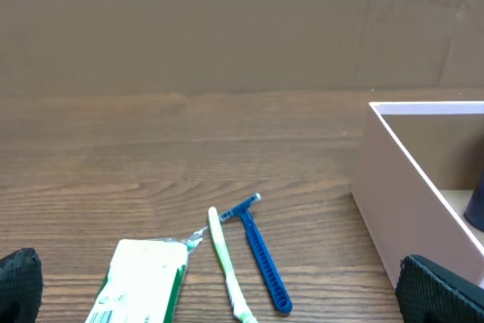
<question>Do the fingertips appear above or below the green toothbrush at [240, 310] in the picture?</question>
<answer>Above.</answer>
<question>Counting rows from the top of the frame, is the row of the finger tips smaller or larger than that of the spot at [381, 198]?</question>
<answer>Larger.</answer>
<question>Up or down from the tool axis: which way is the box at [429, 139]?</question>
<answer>Down.</answer>
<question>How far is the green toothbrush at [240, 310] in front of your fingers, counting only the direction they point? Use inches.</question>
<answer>4.2 in.</answer>
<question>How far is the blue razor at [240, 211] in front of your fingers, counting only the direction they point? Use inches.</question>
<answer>8.4 in.</answer>
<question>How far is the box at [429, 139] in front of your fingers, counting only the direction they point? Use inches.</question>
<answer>9.4 in.</answer>
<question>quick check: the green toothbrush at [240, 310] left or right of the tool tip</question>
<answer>Right.</answer>
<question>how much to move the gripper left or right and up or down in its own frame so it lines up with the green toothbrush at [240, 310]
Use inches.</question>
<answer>Right: 0.5 in; down: 5.9 in.</answer>
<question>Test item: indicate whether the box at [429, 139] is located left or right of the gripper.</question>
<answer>Right.</answer>
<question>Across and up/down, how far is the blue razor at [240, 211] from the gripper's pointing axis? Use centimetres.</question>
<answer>Right: 1.7 cm; down: 14.3 cm.</answer>
